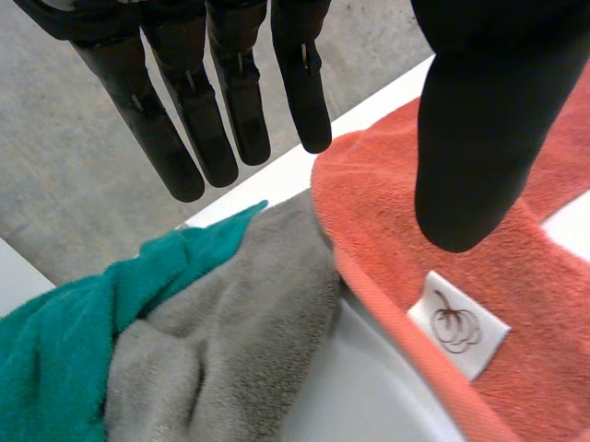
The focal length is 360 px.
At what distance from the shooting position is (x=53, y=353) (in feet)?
0.961

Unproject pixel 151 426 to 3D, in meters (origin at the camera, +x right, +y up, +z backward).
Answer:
(-0.077, -0.109, -0.192)

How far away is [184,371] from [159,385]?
0.85 inches

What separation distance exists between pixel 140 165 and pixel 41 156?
0.441ft

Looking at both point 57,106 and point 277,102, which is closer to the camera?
point 57,106

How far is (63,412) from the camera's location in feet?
0.846

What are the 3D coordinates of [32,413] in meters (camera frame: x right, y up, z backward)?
(-0.191, -0.138, -0.260)

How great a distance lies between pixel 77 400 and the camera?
26.2 centimetres

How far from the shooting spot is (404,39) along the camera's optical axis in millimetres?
669

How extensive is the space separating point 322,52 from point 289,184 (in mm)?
261

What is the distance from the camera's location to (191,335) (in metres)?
0.303

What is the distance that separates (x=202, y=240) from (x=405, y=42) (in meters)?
0.535

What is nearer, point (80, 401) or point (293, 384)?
point (293, 384)

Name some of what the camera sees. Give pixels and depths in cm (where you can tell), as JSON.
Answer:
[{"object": "grey cloth", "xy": [231, 342], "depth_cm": 24.6}, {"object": "green cloth", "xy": [64, 360], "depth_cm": 28.4}, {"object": "white label", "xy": [458, 324]}]

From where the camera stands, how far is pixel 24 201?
0.532 m

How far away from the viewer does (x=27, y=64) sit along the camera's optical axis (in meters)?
0.484

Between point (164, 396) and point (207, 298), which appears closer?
point (164, 396)

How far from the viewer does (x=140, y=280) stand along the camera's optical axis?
1.108 feet
